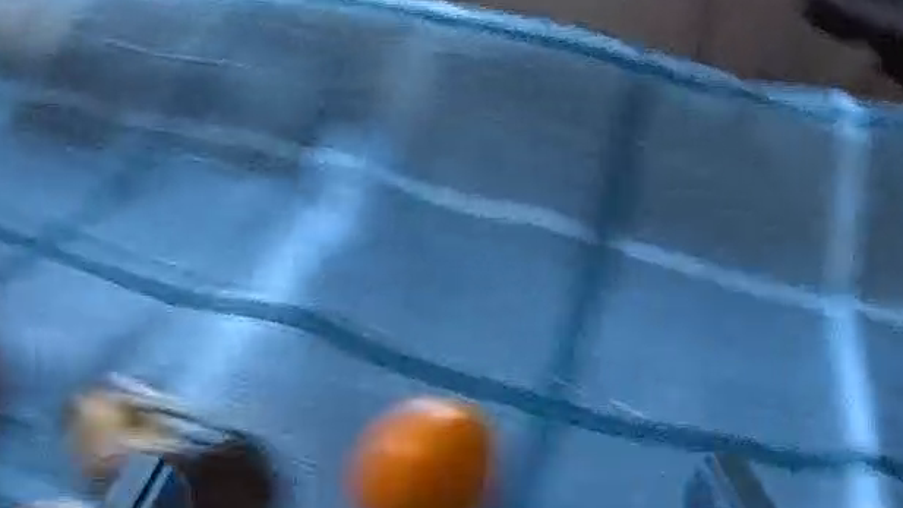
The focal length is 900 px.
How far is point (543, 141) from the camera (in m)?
0.39
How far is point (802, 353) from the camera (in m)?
0.31
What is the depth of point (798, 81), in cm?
233.6
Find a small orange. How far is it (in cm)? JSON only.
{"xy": [420, 467], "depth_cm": 20.7}
